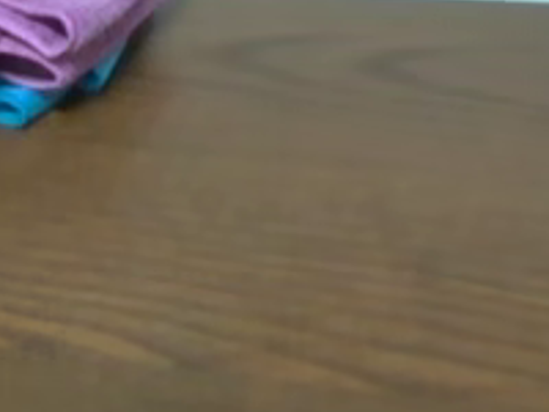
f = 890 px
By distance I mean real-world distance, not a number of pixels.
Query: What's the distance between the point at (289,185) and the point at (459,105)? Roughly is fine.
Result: Just about 12 centimetres.
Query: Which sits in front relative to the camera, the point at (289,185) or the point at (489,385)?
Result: That's the point at (489,385).
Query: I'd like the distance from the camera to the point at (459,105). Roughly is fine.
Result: It's roughly 50 centimetres from the lens.
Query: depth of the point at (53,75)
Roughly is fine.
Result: Depth: 43 centimetres.
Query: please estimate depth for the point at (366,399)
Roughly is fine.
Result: I'd say 33 centimetres.
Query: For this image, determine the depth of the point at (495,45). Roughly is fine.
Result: Around 56 centimetres.
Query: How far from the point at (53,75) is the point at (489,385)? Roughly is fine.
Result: roughly 24 centimetres
